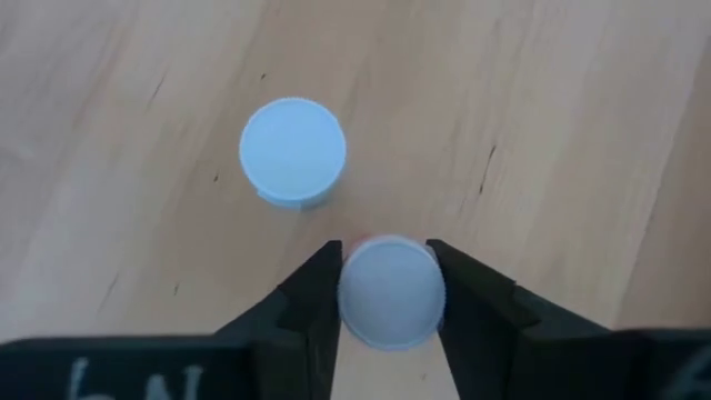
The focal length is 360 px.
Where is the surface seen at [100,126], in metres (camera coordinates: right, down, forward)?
(-0.104, -0.028, 0.146)

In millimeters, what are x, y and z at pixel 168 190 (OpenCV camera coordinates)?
(-75, -2, 145)

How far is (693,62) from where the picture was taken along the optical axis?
6.24 inches

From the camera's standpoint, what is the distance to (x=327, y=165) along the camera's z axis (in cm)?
8.5

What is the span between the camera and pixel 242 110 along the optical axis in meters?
0.15

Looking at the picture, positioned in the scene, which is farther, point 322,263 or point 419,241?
point 419,241

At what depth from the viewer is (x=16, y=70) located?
14.6 centimetres

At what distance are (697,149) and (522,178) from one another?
80mm

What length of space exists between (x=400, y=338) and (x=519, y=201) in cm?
9.4

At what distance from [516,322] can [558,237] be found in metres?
0.11

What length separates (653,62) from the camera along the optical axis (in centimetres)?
15.8

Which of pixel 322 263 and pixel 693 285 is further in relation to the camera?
pixel 693 285

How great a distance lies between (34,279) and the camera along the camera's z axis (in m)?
0.14

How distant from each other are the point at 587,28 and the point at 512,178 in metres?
0.08

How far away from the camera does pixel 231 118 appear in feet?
0.49

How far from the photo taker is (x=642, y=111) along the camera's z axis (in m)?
0.16
